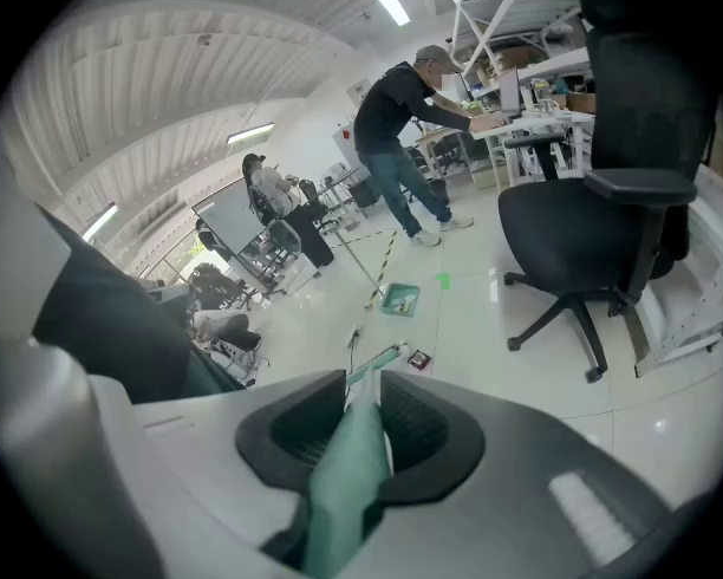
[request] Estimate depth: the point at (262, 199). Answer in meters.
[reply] 1.616 m
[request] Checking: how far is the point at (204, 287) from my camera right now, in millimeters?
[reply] 2696 mm
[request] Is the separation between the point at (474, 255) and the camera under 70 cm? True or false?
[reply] false
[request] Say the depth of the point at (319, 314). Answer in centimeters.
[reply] 163.6 cm
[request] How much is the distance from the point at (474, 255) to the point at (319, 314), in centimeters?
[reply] 137.4 cm
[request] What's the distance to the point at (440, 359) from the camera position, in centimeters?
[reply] 80.7 cm
